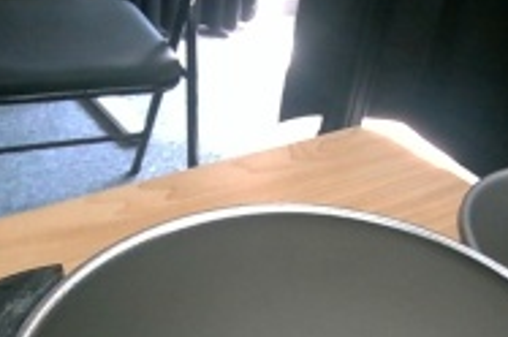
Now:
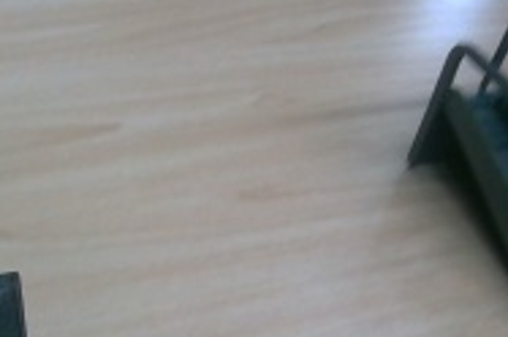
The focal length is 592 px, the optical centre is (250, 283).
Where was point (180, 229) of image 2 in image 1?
out of view
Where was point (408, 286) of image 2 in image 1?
out of view
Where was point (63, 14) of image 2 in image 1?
out of view
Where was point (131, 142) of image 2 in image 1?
out of view
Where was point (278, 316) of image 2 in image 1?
out of view
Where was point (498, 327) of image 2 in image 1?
out of view
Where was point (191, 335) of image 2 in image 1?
out of view
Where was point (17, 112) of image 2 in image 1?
out of view
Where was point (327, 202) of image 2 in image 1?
out of view
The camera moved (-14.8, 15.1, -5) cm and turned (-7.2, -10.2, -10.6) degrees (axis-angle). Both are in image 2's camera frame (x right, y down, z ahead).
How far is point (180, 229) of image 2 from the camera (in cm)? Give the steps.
Same point in image 1: out of view, so can't triangulate
Estimated depth ≈ 21.9 cm
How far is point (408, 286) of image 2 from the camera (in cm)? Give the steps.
Same point in image 1: out of view, so can't triangulate
Estimated depth ≈ 21.6 cm
